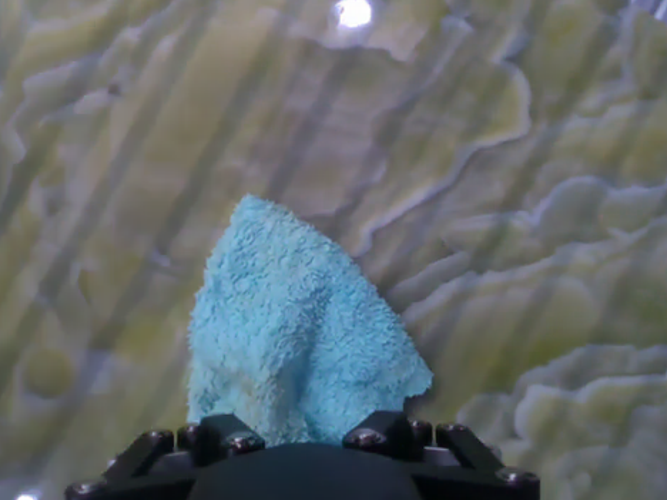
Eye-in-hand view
**Measure how far the spot at pixel (515,153) and the spot at pixel (101,71) are from each other.
(A) 23 centimetres
(B) 36 centimetres
(C) 56 centimetres
(D) 15 centimetres**
(A) 23 centimetres

**Please report the distance between the lens and the spot at pixel (141,214).
(A) 15 centimetres
(B) 23 centimetres
(C) 34 centimetres**
(C) 34 centimetres

**I'd like the distance from the camera to the spot at pixel (101,71).
(A) 23 centimetres
(B) 15 centimetres
(C) 10 centimetres
(D) 34 centimetres**
(D) 34 centimetres

**Quick one: depth of the spot at pixel (515,153)?
(A) 67 centimetres
(B) 36 centimetres**
(B) 36 centimetres

